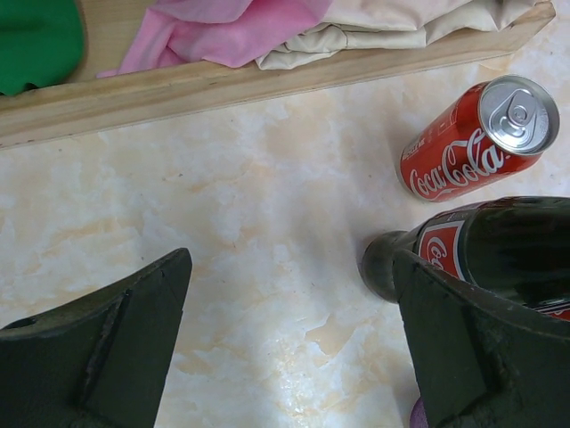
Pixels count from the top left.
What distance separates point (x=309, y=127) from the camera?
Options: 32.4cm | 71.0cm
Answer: 32.4cm
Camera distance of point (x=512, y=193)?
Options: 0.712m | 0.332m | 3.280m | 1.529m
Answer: 0.332m
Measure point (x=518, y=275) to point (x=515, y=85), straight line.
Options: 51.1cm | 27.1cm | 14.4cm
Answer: 14.4cm
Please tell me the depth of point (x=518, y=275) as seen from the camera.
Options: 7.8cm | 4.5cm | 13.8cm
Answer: 13.8cm
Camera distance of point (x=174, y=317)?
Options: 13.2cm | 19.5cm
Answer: 13.2cm
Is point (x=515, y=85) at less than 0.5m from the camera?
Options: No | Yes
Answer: Yes
